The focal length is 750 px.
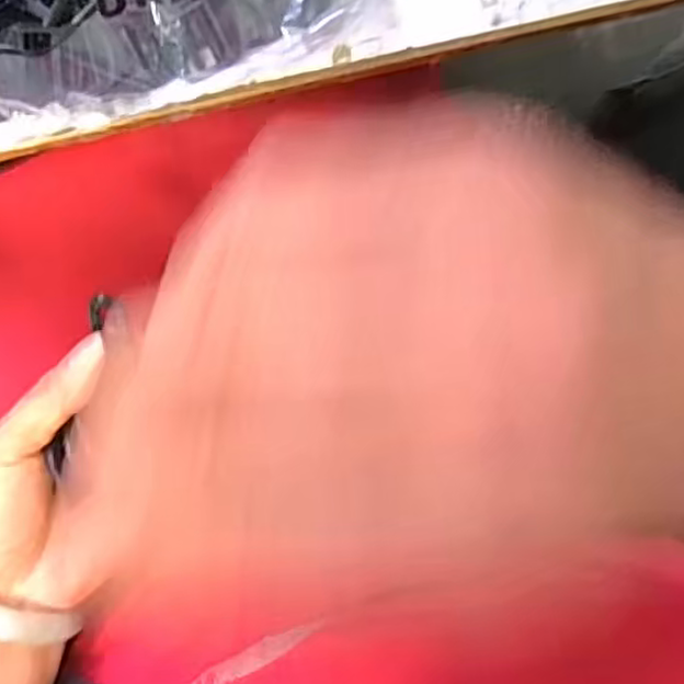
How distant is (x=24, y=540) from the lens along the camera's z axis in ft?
0.975

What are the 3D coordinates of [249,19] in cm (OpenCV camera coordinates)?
(-4.4, -14.3, 32.2)

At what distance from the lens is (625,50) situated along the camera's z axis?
67.1cm

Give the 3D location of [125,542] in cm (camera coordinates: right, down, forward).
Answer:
(-9.8, 8.8, 32.0)

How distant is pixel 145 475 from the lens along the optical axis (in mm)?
328

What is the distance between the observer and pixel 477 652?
230 mm

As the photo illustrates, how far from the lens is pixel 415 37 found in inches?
14.12

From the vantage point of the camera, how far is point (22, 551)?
0.296m

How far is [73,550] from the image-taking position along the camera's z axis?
1.011 ft

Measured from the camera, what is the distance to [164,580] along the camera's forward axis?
0.319 m

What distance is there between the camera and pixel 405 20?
35.6 cm
